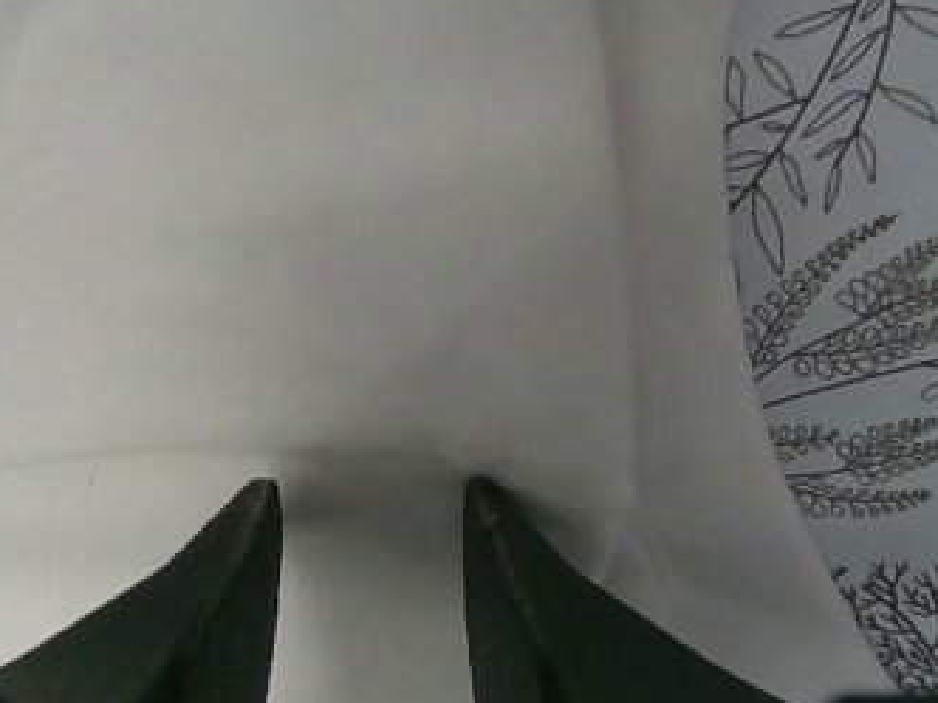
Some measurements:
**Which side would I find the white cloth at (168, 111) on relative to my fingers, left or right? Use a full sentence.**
The side of the gripper that the white cloth at (168, 111) is on is the left.

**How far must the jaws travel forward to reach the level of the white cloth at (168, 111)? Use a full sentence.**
Along the tool axis, the white cloth at (168, 111) sits beyond the tool tip by 3.8cm.

